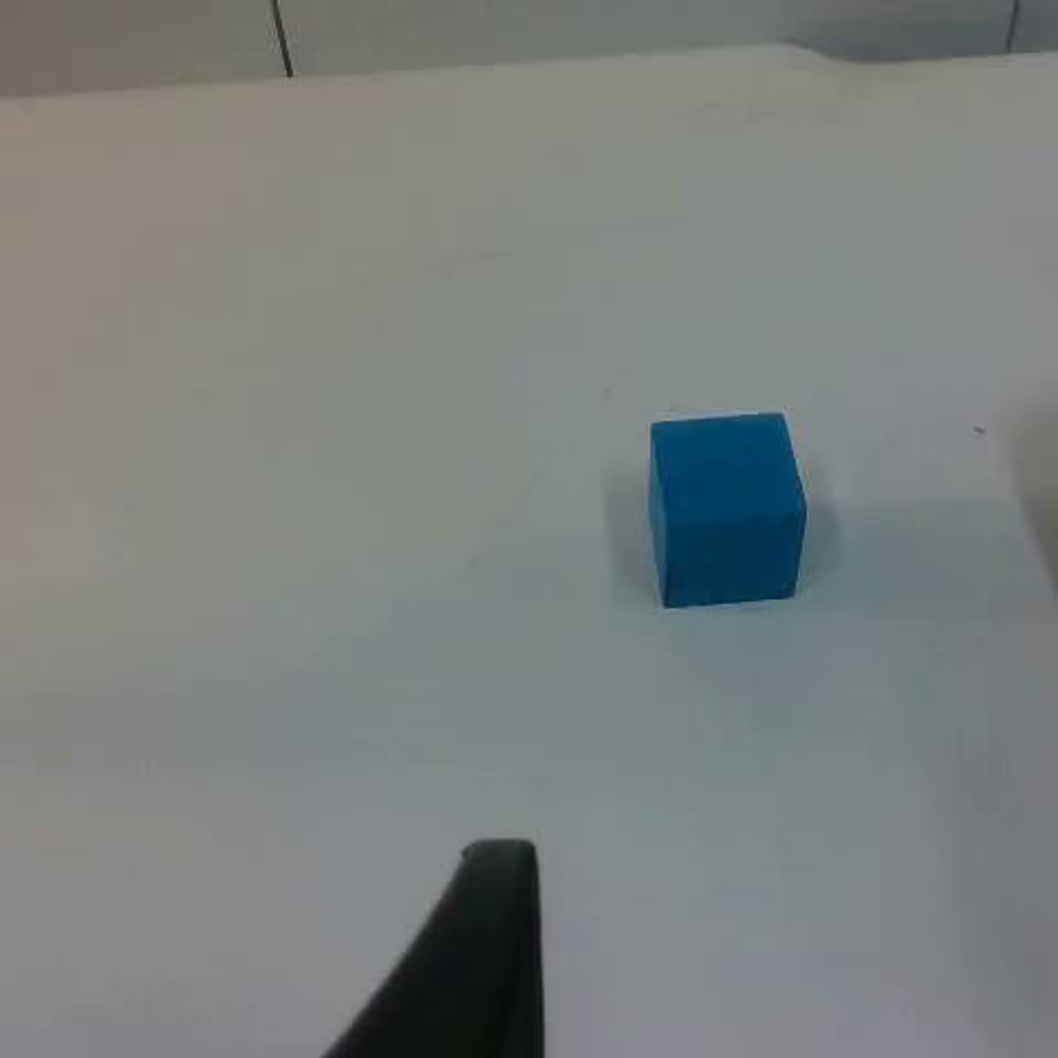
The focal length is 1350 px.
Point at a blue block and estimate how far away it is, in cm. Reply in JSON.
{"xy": [728, 512], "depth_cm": 45.8}
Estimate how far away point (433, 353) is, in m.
0.592
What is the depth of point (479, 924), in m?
0.097
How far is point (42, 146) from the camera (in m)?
0.704
